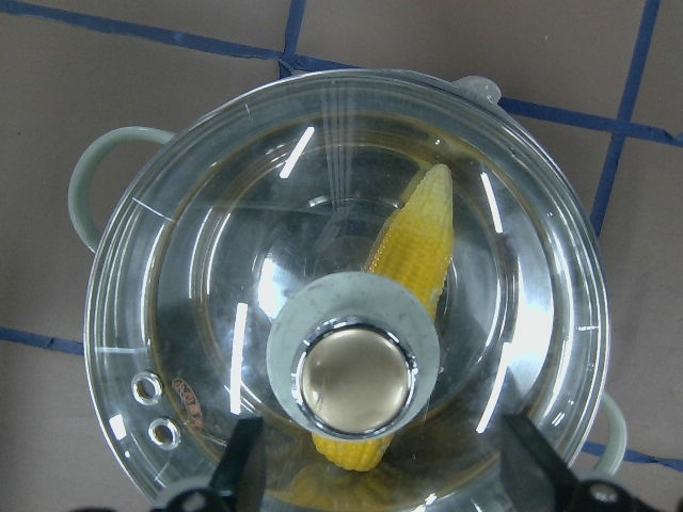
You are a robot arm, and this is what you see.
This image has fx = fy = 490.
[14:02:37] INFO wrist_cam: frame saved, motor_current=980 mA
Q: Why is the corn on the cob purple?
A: The corn on the cob is actually yellow, not purple.
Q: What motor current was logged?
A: 980 mA
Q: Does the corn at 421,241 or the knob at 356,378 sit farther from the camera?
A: corn
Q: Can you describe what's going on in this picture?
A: A pot with pale green handles sits on a tiled surface with dark blue lines, seen from above. Its see-through lid is on, and a yellow ear of corn is visible inside. Dark gripper fingers reach in from the bottom edge of the photo.
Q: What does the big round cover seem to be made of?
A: It seems to be made of clear glass, with a shiny metal rim.
